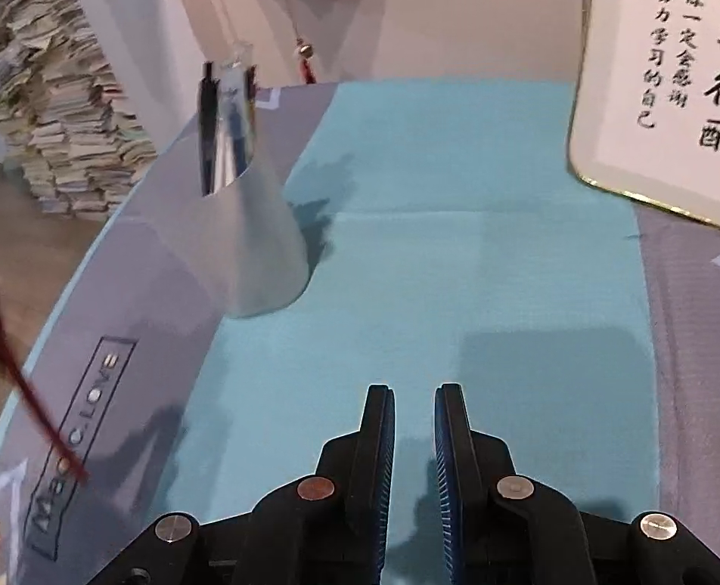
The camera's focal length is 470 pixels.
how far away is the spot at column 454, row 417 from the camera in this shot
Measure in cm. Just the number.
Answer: 10.3
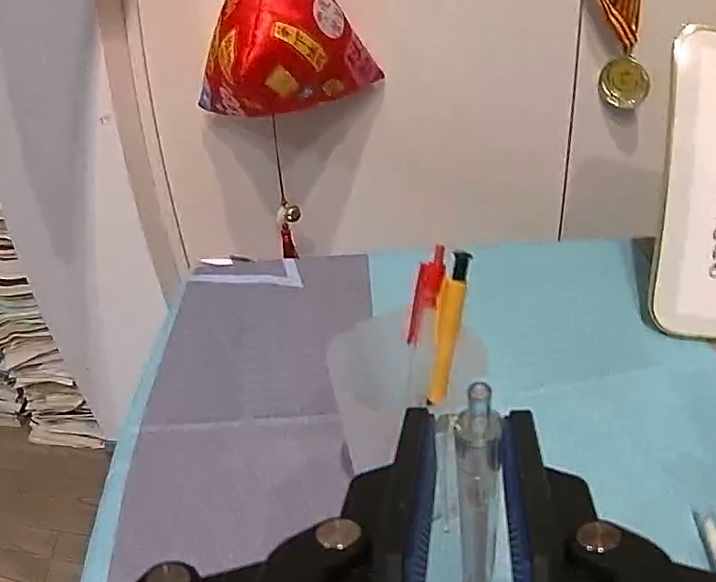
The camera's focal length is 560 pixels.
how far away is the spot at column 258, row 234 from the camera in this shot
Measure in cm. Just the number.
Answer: 74.9
